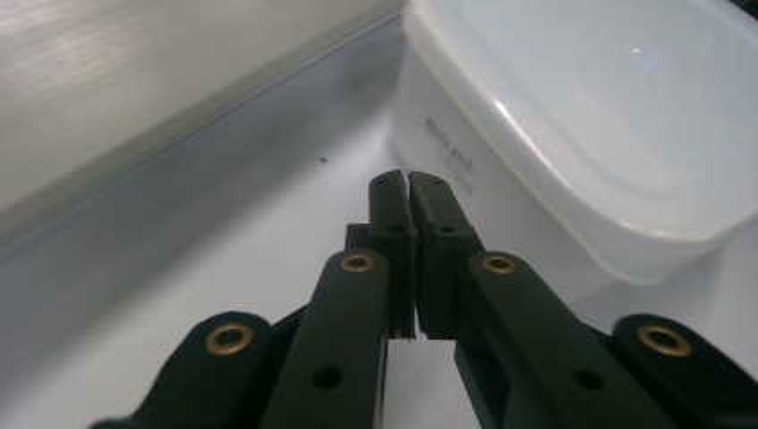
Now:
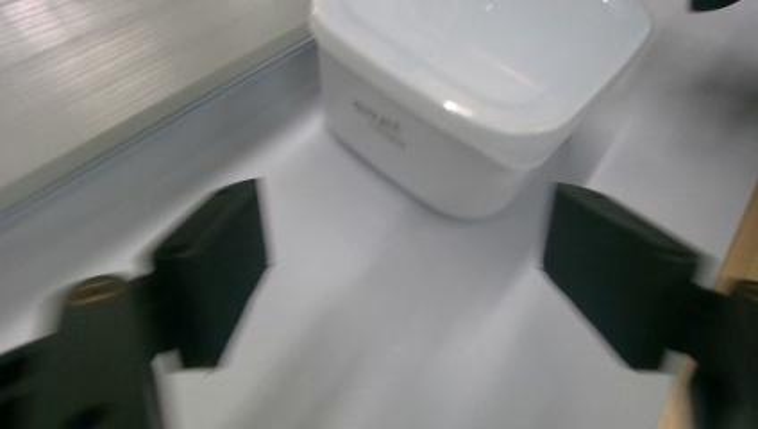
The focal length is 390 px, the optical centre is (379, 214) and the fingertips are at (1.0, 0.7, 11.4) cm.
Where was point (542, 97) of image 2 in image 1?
[670, 192]
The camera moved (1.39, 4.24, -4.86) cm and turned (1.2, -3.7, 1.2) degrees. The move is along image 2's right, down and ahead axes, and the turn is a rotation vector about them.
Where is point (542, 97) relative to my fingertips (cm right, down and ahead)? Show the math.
In image 1: (670, 192)
Lens distortion: small
With the camera's turn undone = (670, 192) rotated by (-1.2, 3.7, -1.2) degrees = (710, 193)
Shift in x = 710 − 542 = 168 px
Pixels from centre = 710 − 379 = 331 px
Depth = (focal length × move right − pixels from centre × move ahead) ÷ shift = (390 × 1.39 − 331 × (-4.86)) ÷ 168 = (542.1 − (-1608.66)) ÷ 168 = 2150.76 ÷ 168 = 12.8 cm
Right of the camera = (x − centre x) × depth ÷ focal length = (542 − 379) × 12.8 ÷ 390 = 5.3 cm
Down from the camera = (y − centre y) × depth ÷ focal length = (97 − 214) × 12.8 ÷ 390 = -3.8 cm
Offset = (right, down, depth) − fingertips = (5.3, -3.8, 12.8) − (1.0, 0.7, 11.4) = (4.3, -4.5, 1.4) cm
Between the fingers? no
